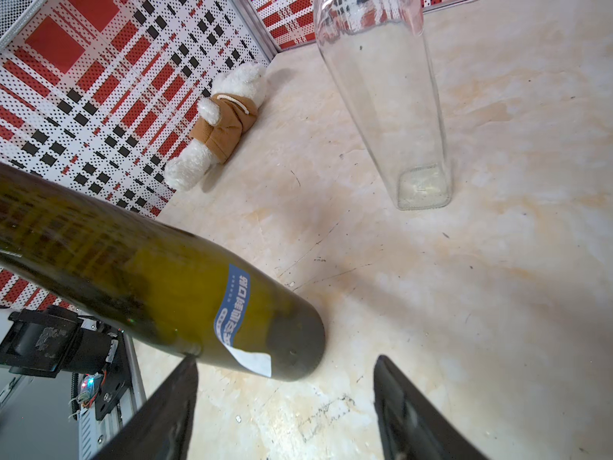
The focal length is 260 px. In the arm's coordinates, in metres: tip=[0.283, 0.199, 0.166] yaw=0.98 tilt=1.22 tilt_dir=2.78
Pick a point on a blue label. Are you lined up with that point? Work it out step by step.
Blue label: at (228, 320)
Spot straight below the gripper: (394, 418)
Offset right in the image ≈ -0.058 m
Offset up in the image ≈ 0.040 m
Image right, in the arm's axes = (cos(yaw), sin(yaw)) = (cos(0.98), sin(0.98)) = (0.557, 0.830)
Image up, in the arm's axes = (-sin(yaw), cos(yaw)) = (-0.830, 0.557)
Move = offset right · image right + offset up · image up = -0.058 · (0.557, 0.830) + 0.040 · (-0.830, 0.557) = (-0.066, -0.026) m
Target = tip + move = (0.283, 0.199) + (-0.066, -0.026) = (0.217, 0.173) m
Distance to move = √((-0.066)² + (-0.026)²) = 0.071 m
Lined up (within 0.02 m)? 0.071 ≥ 0.02, so no
